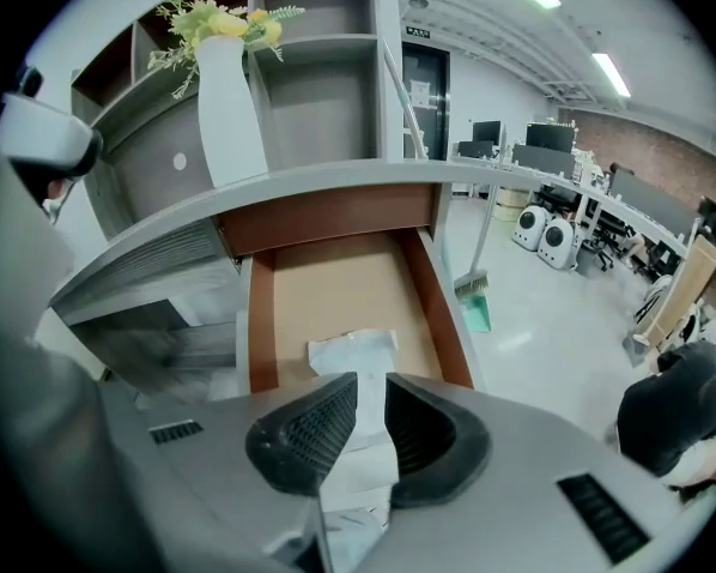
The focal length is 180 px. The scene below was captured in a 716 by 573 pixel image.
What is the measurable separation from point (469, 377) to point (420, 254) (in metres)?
0.130

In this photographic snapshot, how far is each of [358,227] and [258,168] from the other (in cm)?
20.8

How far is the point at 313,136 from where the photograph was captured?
38.5cm

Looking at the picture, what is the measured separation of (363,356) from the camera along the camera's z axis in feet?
0.588

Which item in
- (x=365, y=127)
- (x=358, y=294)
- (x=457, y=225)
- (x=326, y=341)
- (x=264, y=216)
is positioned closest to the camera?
(x=264, y=216)

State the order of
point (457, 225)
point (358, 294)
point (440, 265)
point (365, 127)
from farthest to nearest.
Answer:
point (457, 225) → point (365, 127) → point (358, 294) → point (440, 265)

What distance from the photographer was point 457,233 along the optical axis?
1.790 m

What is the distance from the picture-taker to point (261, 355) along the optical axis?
156 mm

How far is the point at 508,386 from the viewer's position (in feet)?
1.934

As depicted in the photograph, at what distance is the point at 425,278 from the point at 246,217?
185 mm

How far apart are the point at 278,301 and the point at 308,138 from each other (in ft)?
1.440

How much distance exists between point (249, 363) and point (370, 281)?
6.15 inches

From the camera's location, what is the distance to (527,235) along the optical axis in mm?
1342

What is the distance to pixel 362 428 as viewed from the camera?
14.2cm

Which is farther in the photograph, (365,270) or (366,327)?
(365,270)

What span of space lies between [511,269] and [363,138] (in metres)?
1.485

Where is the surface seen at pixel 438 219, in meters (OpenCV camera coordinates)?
(0.081, -0.068, 0.167)

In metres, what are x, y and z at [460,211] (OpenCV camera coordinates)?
(1.530, -1.134, 2.370)

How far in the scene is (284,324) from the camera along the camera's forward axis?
199mm

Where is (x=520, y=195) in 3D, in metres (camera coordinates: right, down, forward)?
(2.280, -1.294, 1.845)

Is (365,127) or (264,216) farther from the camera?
(365,127)

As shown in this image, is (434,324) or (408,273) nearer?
(434,324)

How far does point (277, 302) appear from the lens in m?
0.211
